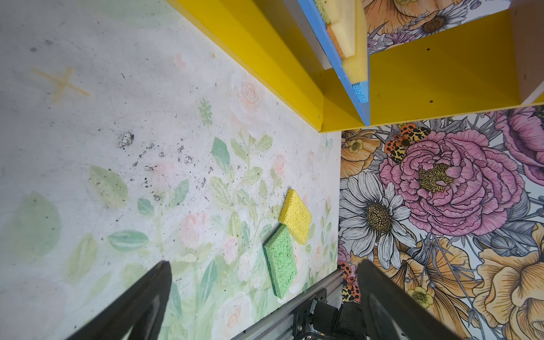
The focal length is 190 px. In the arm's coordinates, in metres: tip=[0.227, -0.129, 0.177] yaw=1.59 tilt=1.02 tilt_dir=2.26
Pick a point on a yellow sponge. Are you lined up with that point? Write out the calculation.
Yellow sponge: pixel (295, 216)
Where the gripper would land if lowered straight down: (133, 226)
Error right in the image: about 0.318 m
Error up in the image: about -0.031 m (as if seen from straight overhead; perspective puts the point's pixel above the landing spot)
Image right, in the arm's axes = (cos(yaw), sin(yaw)) = (cos(1.59), sin(1.59)) = (-0.019, 1.000)
Image up, in the arm's axes = (-sin(yaw), cos(yaw)) = (-1.000, -0.019)
Move = error right * image right + error up * image up = 0.318 * (-0.019, 1.000) + (-0.031) * (-1.000, -0.019) = (0.025, 0.319) m
Goal = tip + move = (0.227, -0.129) + (0.025, 0.319) = (0.252, 0.190) m
Distance to move = sqrt(0.025^2 + 0.319^2) = 0.320 m
Lined up (within 0.02 m)? 0.320 >= 0.02, so no
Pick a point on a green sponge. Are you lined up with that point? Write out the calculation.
Green sponge: pixel (280, 261)
Where the gripper would land if lowered straight down: (133, 226)
Error right in the image: about 0.251 m
Error up in the image: about -0.104 m
Image right, in the arm's axes = (cos(yaw), sin(yaw)) = (cos(1.59), sin(1.59)) = (-0.019, 1.000)
Image up, in the arm's axes = (-sin(yaw), cos(yaw)) = (-1.000, -0.019)
Move = error right * image right + error up * image up = 0.251 * (-0.019, 1.000) + (-0.104) * (-1.000, -0.019) = (0.099, 0.253) m
Goal = tip + move = (0.227, -0.129) + (0.099, 0.253) = (0.326, 0.124) m
Distance to move = sqrt(0.099^2 + 0.253^2) = 0.272 m
Lined up (within 0.02 m)? 0.272 >= 0.02, so no
